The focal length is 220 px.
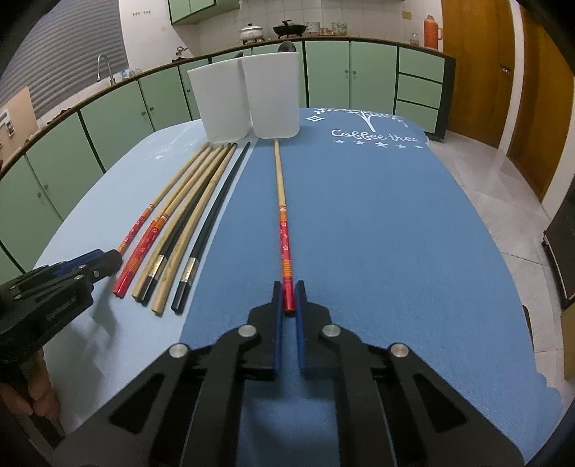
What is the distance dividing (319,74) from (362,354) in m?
1.909

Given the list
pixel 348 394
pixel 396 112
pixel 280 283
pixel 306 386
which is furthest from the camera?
pixel 396 112

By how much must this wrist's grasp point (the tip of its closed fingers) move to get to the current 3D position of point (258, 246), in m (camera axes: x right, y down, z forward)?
(-0.022, -0.029, 0.026)

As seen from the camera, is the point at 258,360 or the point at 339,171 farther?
the point at 339,171

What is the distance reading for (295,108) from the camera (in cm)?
26.0

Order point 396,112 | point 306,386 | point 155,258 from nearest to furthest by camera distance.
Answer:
point 306,386 < point 155,258 < point 396,112

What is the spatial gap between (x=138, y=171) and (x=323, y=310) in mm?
340

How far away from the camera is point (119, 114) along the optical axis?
3.184ft

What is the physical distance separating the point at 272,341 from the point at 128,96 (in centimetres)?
169.6

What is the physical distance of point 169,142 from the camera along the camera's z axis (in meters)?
0.345

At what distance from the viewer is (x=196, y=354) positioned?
0.223 feet

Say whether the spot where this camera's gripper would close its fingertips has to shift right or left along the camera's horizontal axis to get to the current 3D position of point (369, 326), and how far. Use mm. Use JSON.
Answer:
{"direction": "right", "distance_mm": 44}

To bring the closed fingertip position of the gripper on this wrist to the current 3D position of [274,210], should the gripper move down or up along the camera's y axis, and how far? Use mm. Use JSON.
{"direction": "up", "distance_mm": 57}

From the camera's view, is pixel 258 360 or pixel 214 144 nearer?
pixel 258 360

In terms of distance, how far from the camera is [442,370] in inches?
3.20

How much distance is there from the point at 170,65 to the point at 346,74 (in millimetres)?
1409

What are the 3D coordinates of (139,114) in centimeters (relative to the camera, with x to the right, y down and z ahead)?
(-104.4, -84.9, 110.6)

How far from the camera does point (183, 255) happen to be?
0.510 ft

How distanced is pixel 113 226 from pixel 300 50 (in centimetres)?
185.6

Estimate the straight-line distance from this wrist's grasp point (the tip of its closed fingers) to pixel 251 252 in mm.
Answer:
43

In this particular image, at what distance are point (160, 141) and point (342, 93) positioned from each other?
1628 millimetres

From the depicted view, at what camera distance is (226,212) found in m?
0.184

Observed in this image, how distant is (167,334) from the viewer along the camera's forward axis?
0.112m

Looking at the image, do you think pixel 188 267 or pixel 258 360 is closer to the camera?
pixel 258 360

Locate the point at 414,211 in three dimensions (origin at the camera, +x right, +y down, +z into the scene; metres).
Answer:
(0.108, -0.020, 0.167)

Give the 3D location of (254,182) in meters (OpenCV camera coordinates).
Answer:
(-0.034, -0.052, 0.212)

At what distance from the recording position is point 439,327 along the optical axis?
0.326ft
